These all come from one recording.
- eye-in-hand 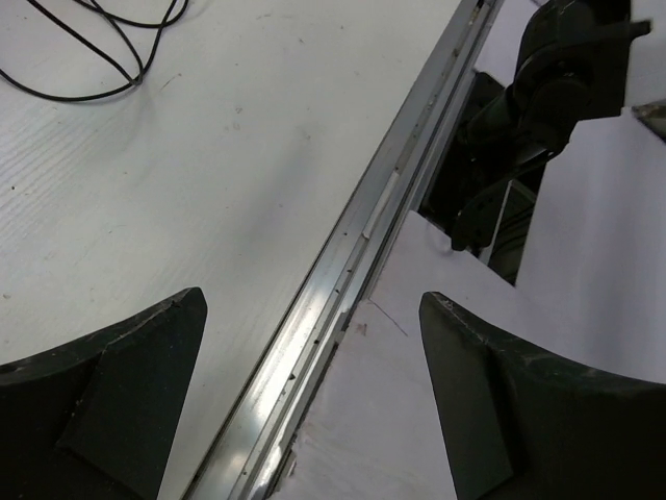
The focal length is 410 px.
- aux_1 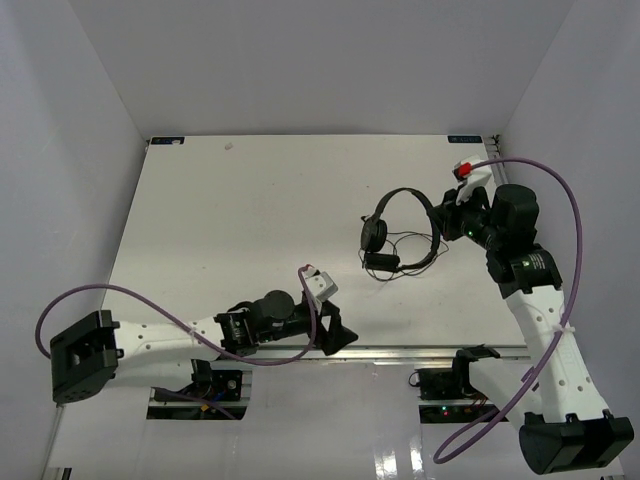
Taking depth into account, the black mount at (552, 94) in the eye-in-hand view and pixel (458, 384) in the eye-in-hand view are 25 cm apart.
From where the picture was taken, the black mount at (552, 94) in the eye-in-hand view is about 27 cm away.
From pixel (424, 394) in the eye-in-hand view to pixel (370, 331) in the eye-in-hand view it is 6 cm.
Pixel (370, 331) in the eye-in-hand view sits 29 cm from the camera.
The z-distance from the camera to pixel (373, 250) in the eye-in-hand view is 32 cm.
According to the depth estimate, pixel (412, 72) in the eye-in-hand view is 40 cm from the camera.
